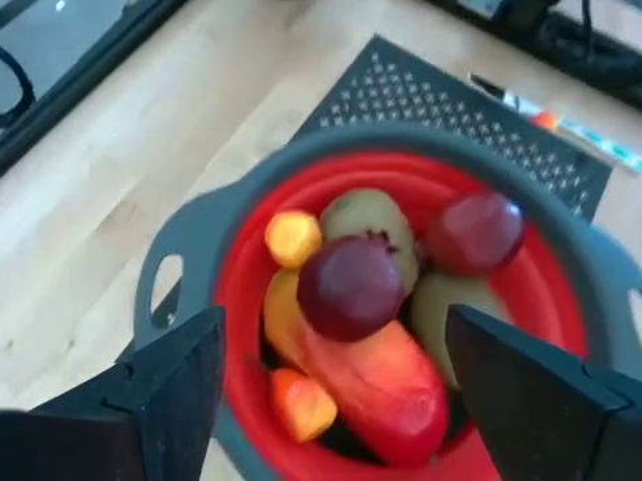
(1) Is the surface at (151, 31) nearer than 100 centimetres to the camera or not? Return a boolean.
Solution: True
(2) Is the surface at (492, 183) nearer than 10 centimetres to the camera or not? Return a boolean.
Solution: False
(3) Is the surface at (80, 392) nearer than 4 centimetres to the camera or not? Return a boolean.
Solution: False
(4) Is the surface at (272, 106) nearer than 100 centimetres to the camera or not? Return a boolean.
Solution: True
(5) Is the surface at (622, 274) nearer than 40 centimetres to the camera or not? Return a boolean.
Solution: True
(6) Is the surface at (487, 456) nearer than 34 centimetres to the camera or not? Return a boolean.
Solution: True
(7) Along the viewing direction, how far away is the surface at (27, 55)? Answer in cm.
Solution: 147.4 centimetres
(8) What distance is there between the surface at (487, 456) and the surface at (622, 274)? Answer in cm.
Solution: 10.9 centimetres
